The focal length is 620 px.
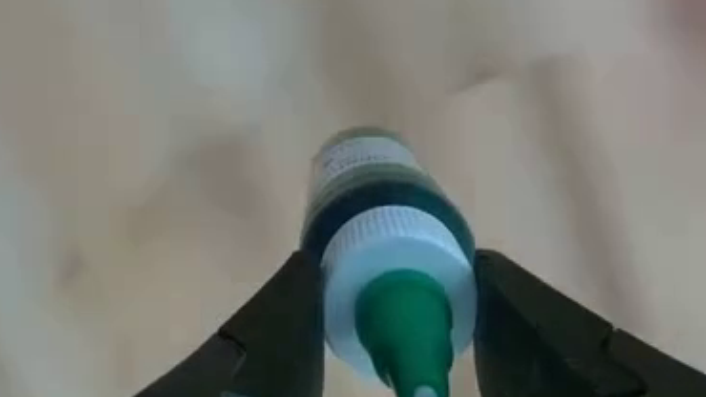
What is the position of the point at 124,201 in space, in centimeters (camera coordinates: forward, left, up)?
(25.4, 9.4, -0.1)

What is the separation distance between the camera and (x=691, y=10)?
249mm

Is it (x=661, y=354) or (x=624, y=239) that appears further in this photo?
(x=624, y=239)

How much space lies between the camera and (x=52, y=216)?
25.4 centimetres

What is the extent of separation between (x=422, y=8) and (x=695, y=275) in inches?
6.59

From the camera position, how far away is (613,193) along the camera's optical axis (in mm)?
264

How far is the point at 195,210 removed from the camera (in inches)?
10.10

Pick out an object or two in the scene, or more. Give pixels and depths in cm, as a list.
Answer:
- green bottle (392, 270): 9.7 cm

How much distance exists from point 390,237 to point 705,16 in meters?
0.22

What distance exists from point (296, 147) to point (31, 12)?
0.378ft

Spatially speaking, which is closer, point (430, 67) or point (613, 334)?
point (613, 334)

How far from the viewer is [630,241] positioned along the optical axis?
0.882 feet

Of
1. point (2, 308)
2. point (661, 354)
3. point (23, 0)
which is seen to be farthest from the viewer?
point (2, 308)

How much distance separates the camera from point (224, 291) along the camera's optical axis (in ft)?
0.87

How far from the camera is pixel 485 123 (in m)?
0.26

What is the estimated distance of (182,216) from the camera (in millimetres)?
257

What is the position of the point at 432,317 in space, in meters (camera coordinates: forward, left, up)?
(0.091, -0.012, -0.017)

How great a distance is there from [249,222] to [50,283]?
0.09 m
